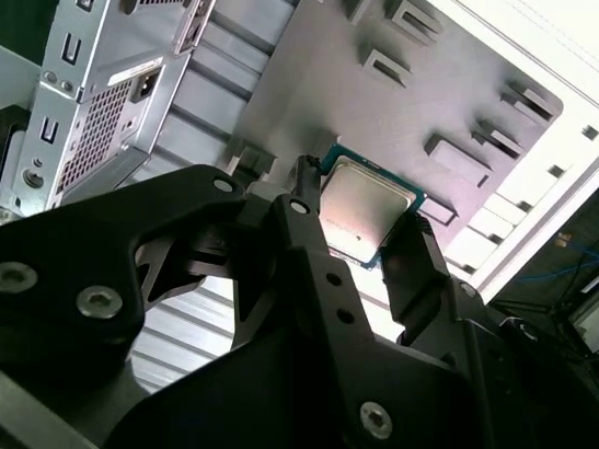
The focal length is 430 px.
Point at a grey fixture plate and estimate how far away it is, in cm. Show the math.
Location: (436, 85)
Edge pixels: (280, 40), (490, 194)
Size in pixels = √((490 − 280)² + (194 − 40)²) = 260 px
Real size ≈ 21.5 cm
Depth = focal length × real size / size in pixels = 430 × 21.5 / 260 = 35.6 cm
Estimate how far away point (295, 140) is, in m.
0.357
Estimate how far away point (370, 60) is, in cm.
30.4
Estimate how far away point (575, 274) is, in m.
1.436
